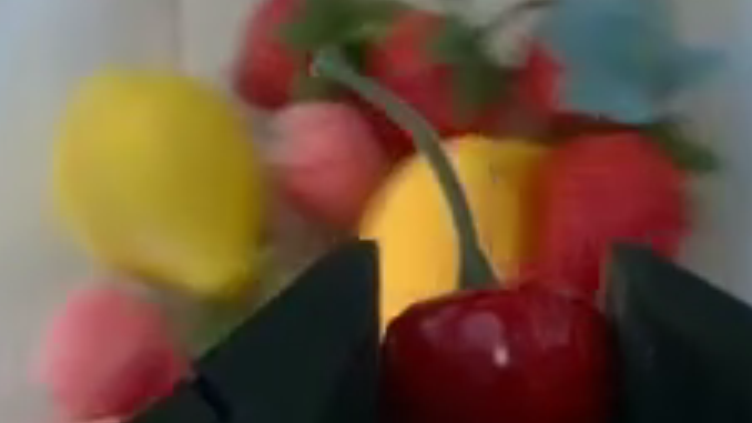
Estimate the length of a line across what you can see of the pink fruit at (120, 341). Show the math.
Real size ≈ 2.6 cm
Edges: (50, 393), (160, 313)
Size in pixels = √((160 − 50)² + (393 − 313)²) = 136 px
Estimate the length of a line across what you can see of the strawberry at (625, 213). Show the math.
Real size ≈ 2.9 cm
Edges: (534, 213), (687, 213)
Size in pixels = 687 − 534 = 153 px
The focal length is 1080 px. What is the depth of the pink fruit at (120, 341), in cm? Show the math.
Distance = focal length × real size ÷ size in pixels = 1080 × 2.6 ÷ 136 = 20.6 cm
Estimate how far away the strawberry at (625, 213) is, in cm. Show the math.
Distance = focal length × real size ÷ size in pixels = 1080 × 2.9 ÷ 153 = 20.5 cm
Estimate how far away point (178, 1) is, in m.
0.297
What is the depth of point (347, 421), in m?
0.079
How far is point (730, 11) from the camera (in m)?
0.265
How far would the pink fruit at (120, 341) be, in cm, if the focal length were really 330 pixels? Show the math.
Distance = focal length × real size ÷ size in pixels = 330 × 2.6 ÷ 136 = 6.3 cm
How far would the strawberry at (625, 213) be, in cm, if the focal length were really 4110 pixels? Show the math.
Distance = focal length × real size ÷ size in pixels = 4110 × 2.9 ÷ 153 = 77.9 cm
